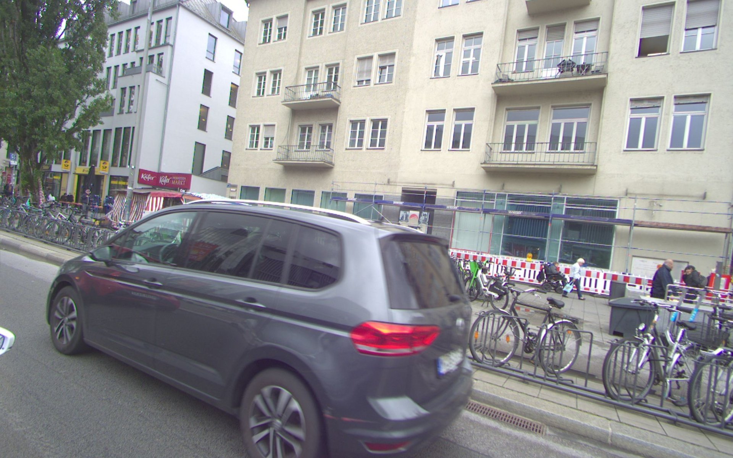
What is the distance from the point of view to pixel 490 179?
19402 millimetres

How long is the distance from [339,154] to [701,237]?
18594 mm

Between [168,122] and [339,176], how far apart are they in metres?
20.0

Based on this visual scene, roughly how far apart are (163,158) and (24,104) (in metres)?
11.8

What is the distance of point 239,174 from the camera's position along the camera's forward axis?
95.3 feet

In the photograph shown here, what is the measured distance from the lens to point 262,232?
640 inches

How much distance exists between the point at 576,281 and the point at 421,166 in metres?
10.3

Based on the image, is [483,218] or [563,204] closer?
[563,204]

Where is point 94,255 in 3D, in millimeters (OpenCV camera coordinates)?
(-6647, 378, 9131)

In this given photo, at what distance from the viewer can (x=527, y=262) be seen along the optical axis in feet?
56.0

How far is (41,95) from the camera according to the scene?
2132 centimetres

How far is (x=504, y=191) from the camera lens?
62.2 feet

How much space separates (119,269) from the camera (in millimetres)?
8071

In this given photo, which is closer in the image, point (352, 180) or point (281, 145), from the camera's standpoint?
point (352, 180)

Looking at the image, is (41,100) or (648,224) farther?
(41,100)

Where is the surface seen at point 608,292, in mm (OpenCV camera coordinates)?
(9949, 2136, 15604)

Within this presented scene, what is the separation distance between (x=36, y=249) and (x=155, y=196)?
31.1 ft

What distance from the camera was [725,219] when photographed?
14.8 meters

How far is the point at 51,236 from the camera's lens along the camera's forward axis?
10.8 m

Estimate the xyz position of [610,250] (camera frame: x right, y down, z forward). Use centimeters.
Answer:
(1061, 46, 1649)

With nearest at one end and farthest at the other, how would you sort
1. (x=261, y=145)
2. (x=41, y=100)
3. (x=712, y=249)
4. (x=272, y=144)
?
(x=712, y=249) < (x=41, y=100) < (x=261, y=145) < (x=272, y=144)

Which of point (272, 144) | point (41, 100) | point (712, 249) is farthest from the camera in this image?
point (272, 144)

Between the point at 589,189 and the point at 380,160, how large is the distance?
36.7 feet
